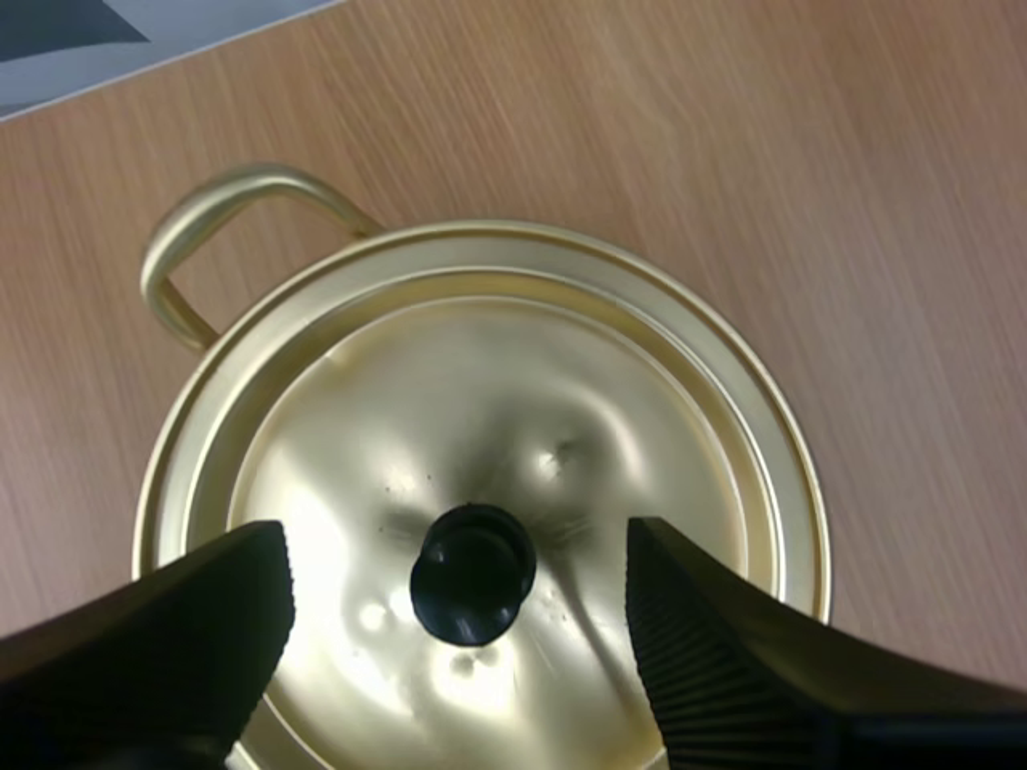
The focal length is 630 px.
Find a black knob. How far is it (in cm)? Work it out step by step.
Position in the image: (472, 576)
Opposite edges: (420, 554), (525, 595)
Size in the image = √((525 - 420)² + (595 - 554)²) = 113 px
Physical size ≈ 2.5 cm
Distance from the camera = focal length · physical size / size in the image = 630 · 2.5 / 113 = 13.9 cm
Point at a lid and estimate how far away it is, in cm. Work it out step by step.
Position in the image: (515, 369)
Opposite edges: (143, 495), (819, 495)
Size in the image = 819 - 143 = 676 px
Physical size ≈ 17.3 cm
Distance from the camera = focal length · physical size / size in the image = 630 · 17.3 / 676 = 16.1 cm
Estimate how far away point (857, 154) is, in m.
0.23
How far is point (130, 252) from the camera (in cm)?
23.4
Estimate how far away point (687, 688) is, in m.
0.09
